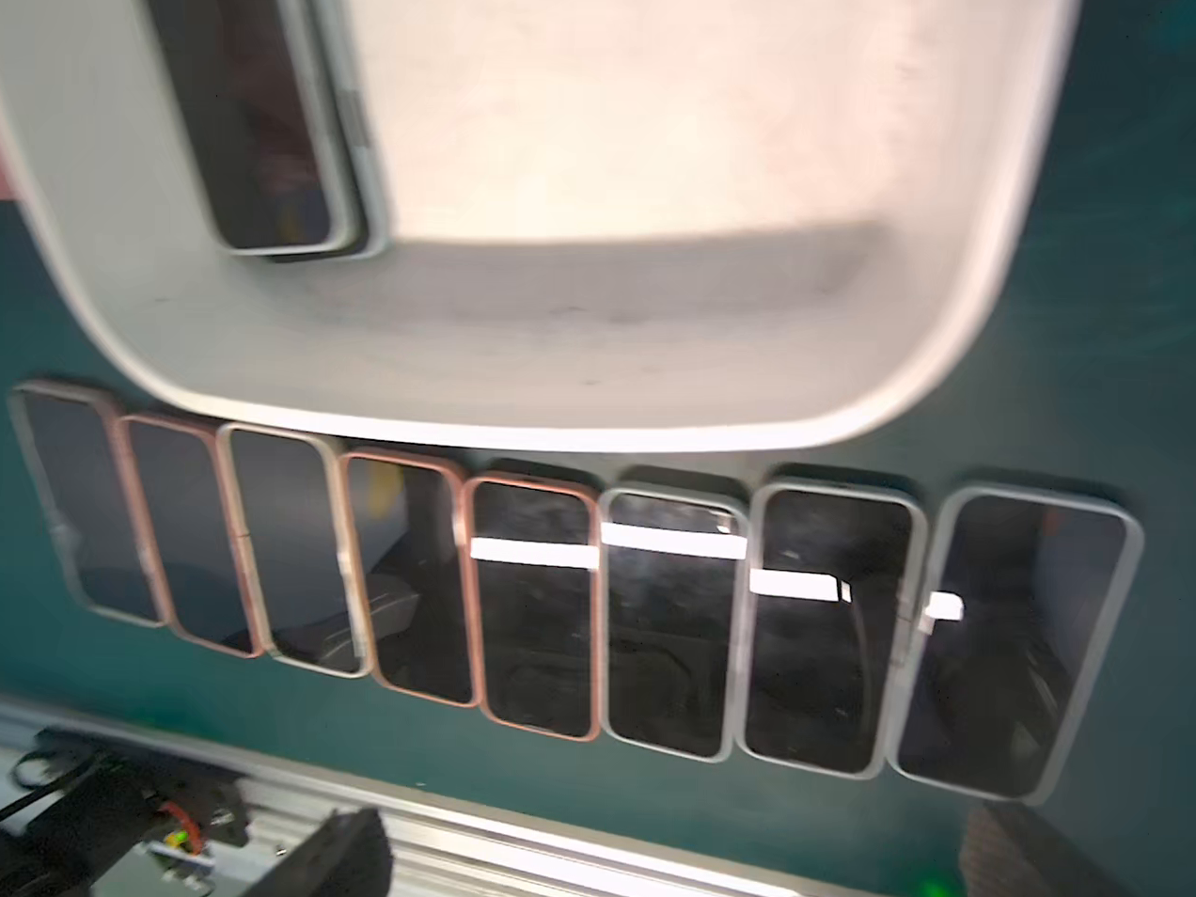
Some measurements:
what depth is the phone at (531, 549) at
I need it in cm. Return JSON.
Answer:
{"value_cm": 33.0}
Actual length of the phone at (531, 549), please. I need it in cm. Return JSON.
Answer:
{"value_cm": 14.7}
